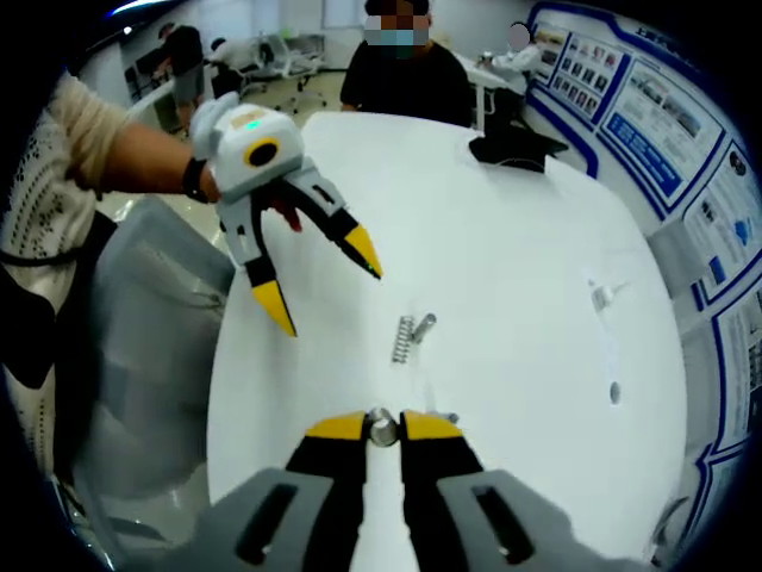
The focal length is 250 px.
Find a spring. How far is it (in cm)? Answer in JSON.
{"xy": [403, 340], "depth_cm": 27.4}
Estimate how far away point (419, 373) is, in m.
0.259
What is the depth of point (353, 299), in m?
0.290
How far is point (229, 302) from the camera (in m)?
0.268
